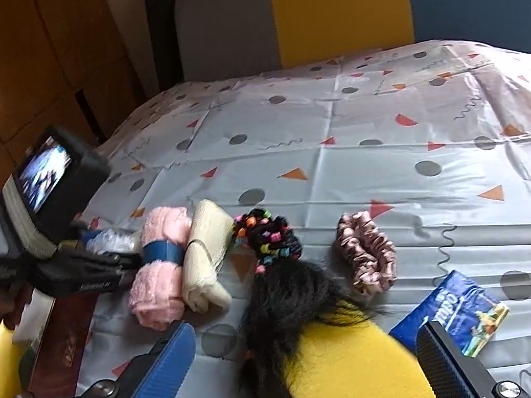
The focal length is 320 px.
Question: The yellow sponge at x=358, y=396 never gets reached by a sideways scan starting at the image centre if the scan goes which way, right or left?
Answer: Left

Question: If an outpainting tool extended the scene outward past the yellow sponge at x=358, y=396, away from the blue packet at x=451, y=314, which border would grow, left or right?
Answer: Left

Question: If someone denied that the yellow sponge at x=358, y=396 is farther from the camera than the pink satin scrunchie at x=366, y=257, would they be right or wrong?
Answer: Right

